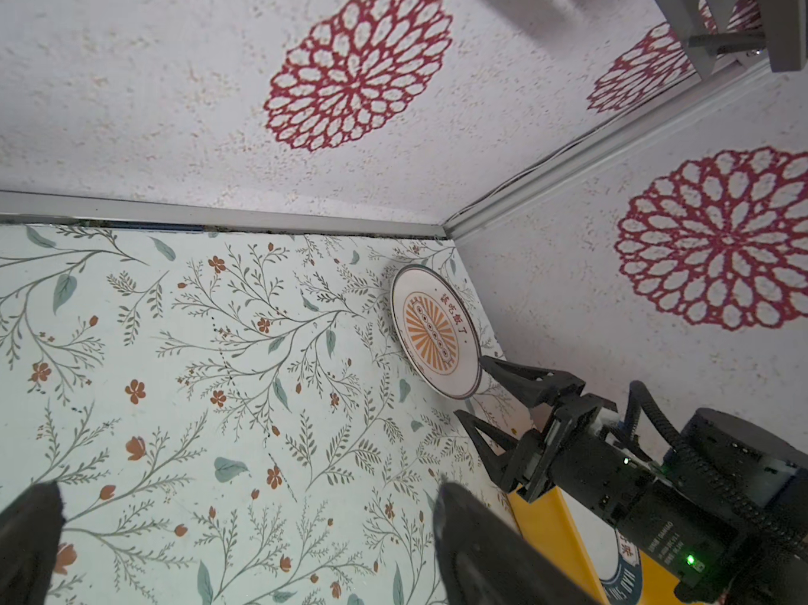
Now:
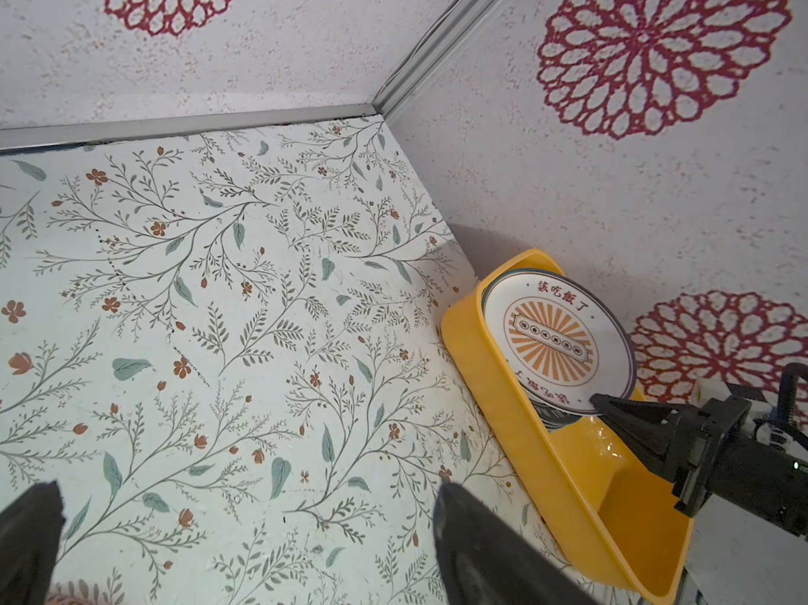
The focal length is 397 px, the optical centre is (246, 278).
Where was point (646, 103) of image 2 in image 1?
[725, 299]
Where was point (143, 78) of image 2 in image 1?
[269, 179]
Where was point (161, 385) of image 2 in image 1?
[255, 493]
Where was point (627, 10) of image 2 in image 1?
[713, 212]
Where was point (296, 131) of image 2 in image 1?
[382, 245]
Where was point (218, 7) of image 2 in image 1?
[354, 136]
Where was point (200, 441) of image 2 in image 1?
[285, 563]
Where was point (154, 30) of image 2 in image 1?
[295, 145]
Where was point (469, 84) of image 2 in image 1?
[543, 233]
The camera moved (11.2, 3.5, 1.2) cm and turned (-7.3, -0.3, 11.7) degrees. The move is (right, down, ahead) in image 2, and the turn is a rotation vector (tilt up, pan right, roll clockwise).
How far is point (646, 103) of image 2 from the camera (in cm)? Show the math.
In image 1: (725, 299)
Lens distortion: small, but non-square pixels can throw off triangulation
Estimated depth ≈ 47.5 cm
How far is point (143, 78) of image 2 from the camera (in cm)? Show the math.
In image 1: (269, 179)
Lens distortion: small, but non-square pixels can throw off triangulation
Estimated depth ≈ 43.3 cm
